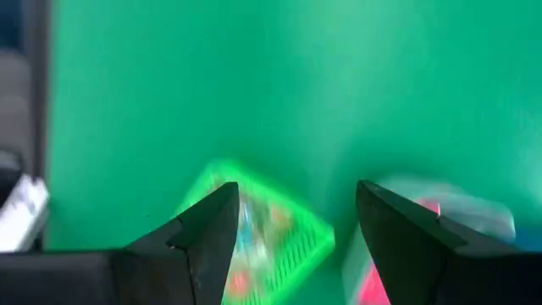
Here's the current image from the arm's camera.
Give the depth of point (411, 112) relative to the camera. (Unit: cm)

23.6

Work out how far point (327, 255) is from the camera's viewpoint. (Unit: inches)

11.7

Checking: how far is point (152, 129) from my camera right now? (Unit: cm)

23.6

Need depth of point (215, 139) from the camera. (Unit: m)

0.241

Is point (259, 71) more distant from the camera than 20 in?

Nope.

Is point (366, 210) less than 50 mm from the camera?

Nope.

